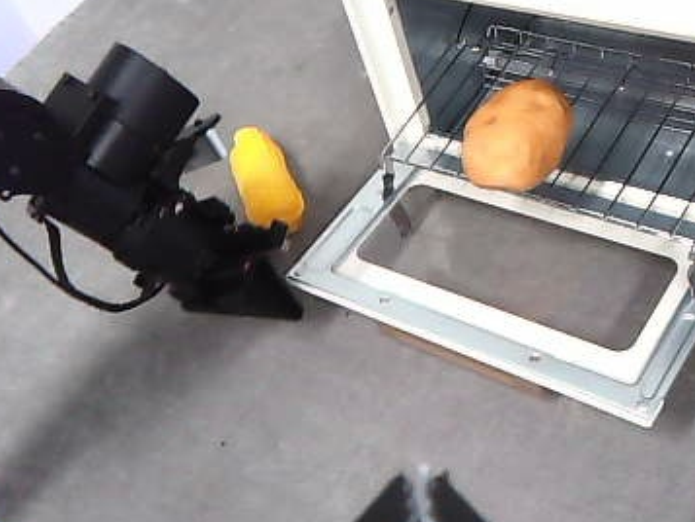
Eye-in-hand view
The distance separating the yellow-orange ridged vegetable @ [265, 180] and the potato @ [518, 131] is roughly 24.5 cm.
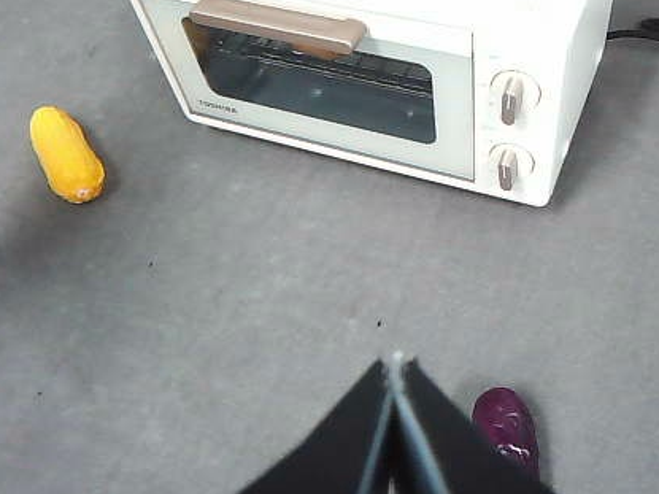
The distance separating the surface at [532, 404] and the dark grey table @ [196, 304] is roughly 29.0 cm.
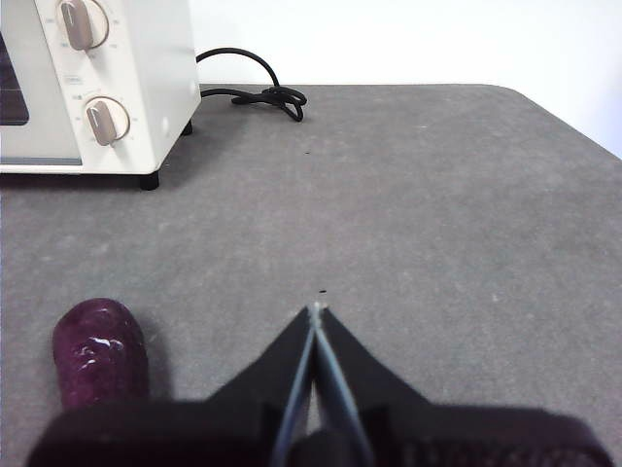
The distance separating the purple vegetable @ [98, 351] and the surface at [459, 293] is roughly 23.6 cm.
